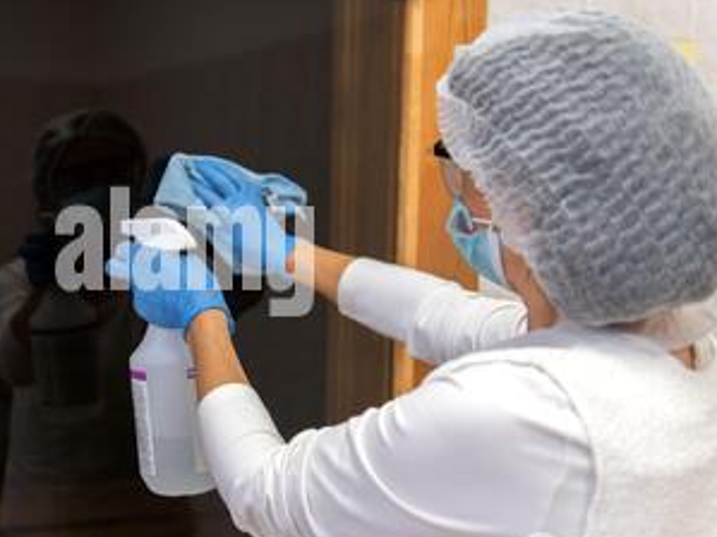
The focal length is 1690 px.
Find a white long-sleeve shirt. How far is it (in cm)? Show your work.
Location: (416, 444)
Edge pixels: (209, 463), (583, 430)
Size in the image = √((583 − 209)² + (463 − 430)²) = 375 px
Physical size ≈ 29.6 cm
Depth = focal length × physical size ÷ size in the image = 1690 × 29.6 ÷ 375 = 133.4 cm
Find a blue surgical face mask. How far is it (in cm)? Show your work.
Location: (476, 243)
Edge pixels: (454, 200), (507, 288)
Size in the image = √((507 − 454)² + (288 − 200)²) = 103 px
Physical size ≈ 9.4 cm
Depth = focal length × physical size ÷ size in the image = 1690 × 9.4 ÷ 103 = 154.2 cm
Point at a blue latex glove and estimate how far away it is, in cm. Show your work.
Location: (169, 286)
Edge pixels: (113, 257), (233, 322)
Size in the image = √((233 − 113)² + (322 − 257)²) = 136 px
Physical size ≈ 12.3 cm
Depth = focal length × physical size ÷ size in the image = 1690 × 12.3 ÷ 136 = 152.8 cm
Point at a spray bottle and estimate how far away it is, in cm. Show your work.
Location: (166, 387)
Edge pixels: (154, 219), (173, 495)
Size in the image = √((173 − 154)² + (495 − 219)²) = 277 px
Physical size ≈ 25.7 cm
Depth = focal length × physical size ÷ size in the image = 1690 × 25.7 ÷ 277 = 156.8 cm
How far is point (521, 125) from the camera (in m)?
1.321
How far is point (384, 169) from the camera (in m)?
1.763
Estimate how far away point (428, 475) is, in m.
1.318
